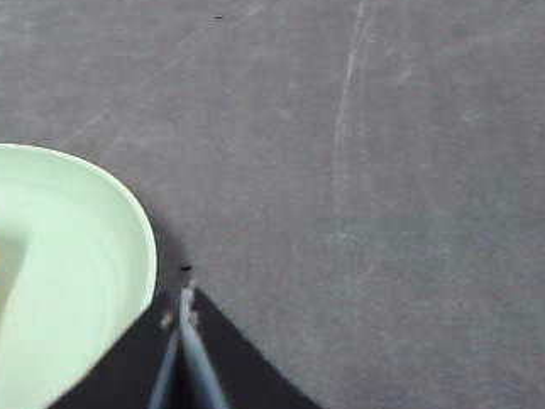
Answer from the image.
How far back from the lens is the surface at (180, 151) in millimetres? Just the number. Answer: 381
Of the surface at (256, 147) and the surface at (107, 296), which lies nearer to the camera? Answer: surface at (107, 296)
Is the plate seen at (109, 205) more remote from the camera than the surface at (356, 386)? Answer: Yes.
